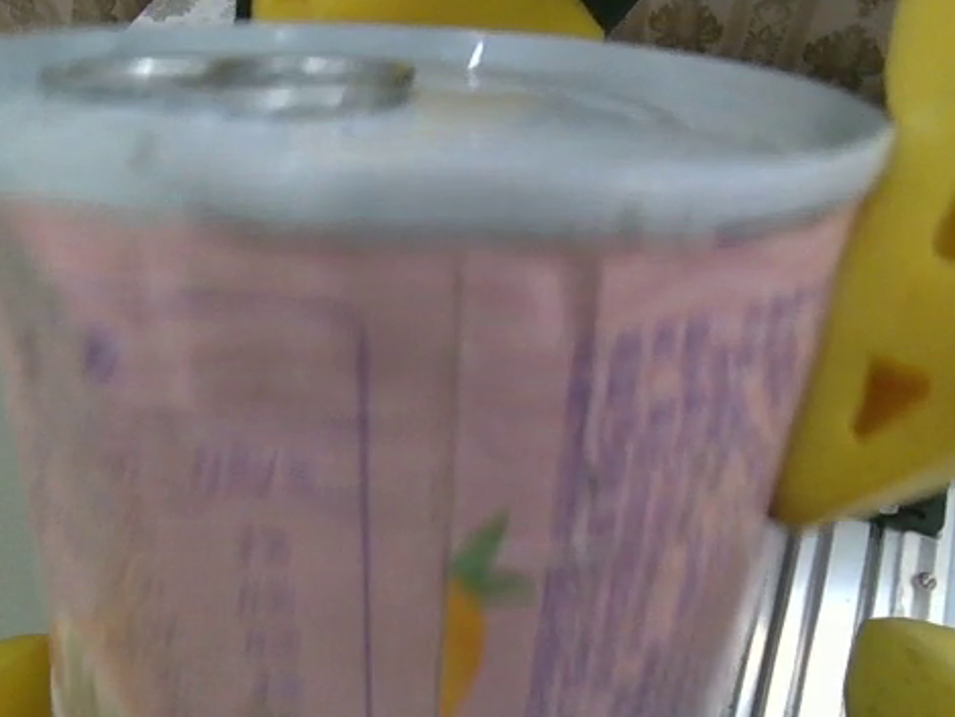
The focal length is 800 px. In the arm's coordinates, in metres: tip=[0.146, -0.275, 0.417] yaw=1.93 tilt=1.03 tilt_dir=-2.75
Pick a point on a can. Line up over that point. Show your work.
Can: pixel (400, 457)
Where the gripper would land: (462, 666)
Offset right in the image: about -0.001 m
Offset up in the image: about -0.001 m
Image right, in the arm's axes = (cos(yaw), sin(yaw)) = (cos(1.93), sin(1.93)) = (-0.352, 0.936)
Image up, in the arm's axes = (-sin(yaw), cos(yaw)) = (-0.936, -0.352)
Move = offset right * image right + offset up * image up = -0.001 * (-0.352, 0.936) + (-0.001) * (-0.936, -0.352) = (0.001, -0.001) m
Goal = tip + move = (0.146, -0.275) + (0.001, -0.001) = (0.147, -0.276) m
Length of the move = sqrt(0.001^2 + (-0.001)^2) = 0.001 m
Already lined up (within 0.02 m)? 0.001 < 0.02, so yes
